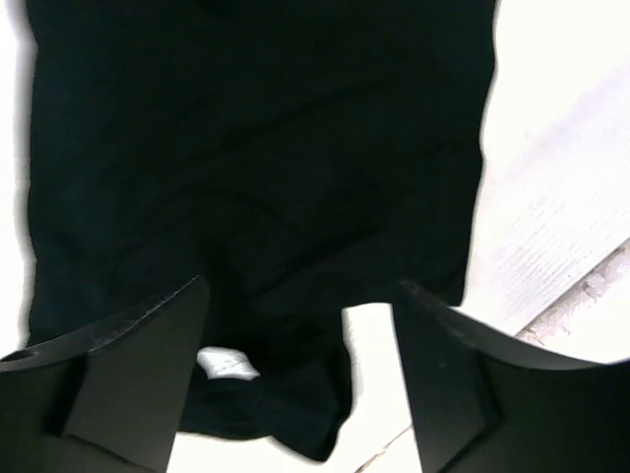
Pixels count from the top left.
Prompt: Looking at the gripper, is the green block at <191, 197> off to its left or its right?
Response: No green block in this image

Prompt: How far do I shift left or right to line up with the t-shirt at <257, 148> (centimeters)?
Response: Left: 2.4 cm

